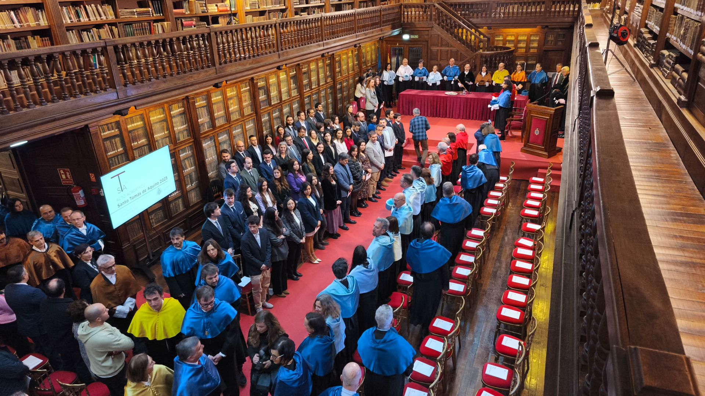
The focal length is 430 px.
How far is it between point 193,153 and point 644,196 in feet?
26.6

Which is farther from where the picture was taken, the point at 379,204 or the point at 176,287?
the point at 379,204

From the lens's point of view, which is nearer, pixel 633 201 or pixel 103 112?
pixel 633 201

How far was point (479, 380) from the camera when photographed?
536 cm

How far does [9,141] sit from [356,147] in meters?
5.78

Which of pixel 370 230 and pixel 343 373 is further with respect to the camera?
pixel 370 230

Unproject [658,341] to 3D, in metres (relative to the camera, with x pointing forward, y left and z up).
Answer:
(1.05, -0.74, -0.35)

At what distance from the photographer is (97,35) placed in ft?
26.9

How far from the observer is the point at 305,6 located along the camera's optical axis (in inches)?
534

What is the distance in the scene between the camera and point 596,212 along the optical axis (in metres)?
1.90

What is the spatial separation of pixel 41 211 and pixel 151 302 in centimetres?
323

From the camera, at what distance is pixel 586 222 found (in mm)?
2648

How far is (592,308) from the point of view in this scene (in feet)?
6.27

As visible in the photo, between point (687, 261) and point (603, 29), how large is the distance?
35.8 feet

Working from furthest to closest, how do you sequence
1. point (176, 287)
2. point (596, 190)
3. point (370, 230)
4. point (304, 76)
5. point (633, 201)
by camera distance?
point (304, 76) > point (370, 230) > point (176, 287) > point (596, 190) > point (633, 201)

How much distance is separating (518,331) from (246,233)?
4.09m

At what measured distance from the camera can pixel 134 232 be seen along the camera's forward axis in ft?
26.0

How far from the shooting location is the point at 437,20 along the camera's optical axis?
1688cm

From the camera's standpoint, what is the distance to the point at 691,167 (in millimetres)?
2957

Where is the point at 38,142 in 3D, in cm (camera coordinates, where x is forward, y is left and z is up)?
(719, 519, 93)

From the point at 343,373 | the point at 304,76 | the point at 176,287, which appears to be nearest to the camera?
the point at 343,373

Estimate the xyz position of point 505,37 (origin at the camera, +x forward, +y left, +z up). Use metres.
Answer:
(17.88, -6.29, 6.61)

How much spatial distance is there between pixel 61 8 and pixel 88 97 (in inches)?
92.7
